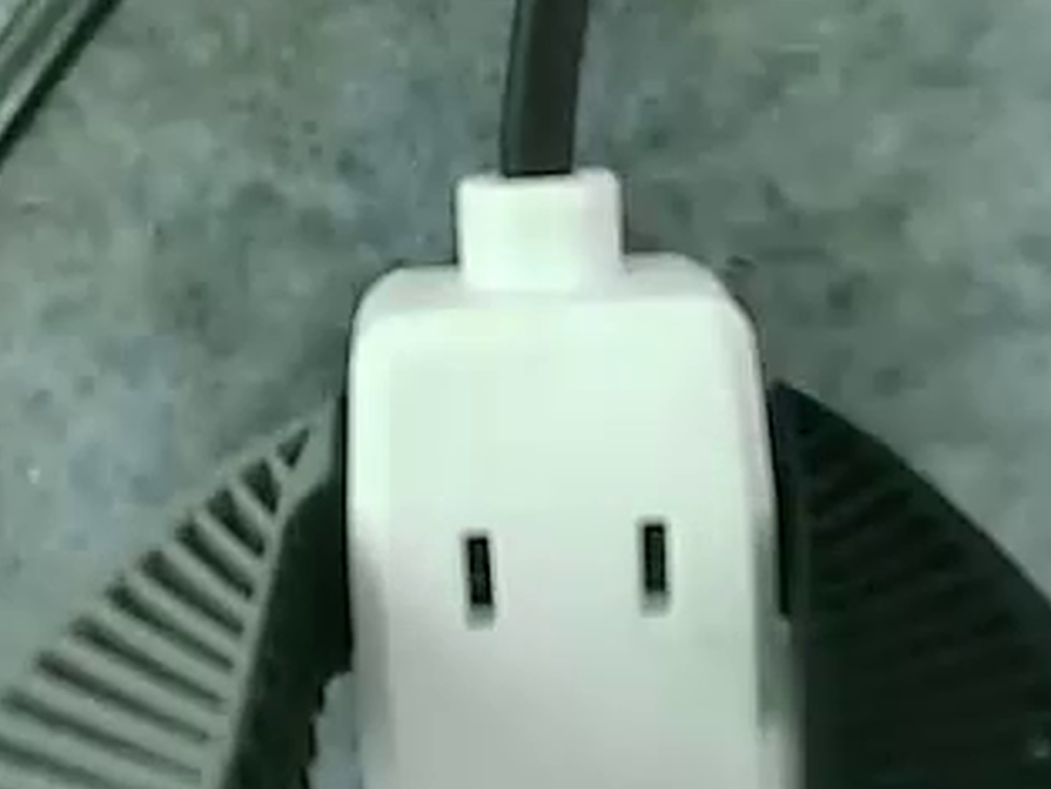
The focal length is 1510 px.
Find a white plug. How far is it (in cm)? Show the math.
Position in the image: (562, 485)
Edges: (354, 587), (773, 561)
Size in pixels = sqrt((773 - 354)**2 + (587 - 561)**2) = 420 px
Actual size ~ 2.8 cm
Distance from the camera = focal length * actual size / size in pixels = 1510 * 2.8 / 420 = 10.1 cm
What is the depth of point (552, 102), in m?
0.105
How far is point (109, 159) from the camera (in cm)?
11.5
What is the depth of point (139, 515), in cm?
11.8
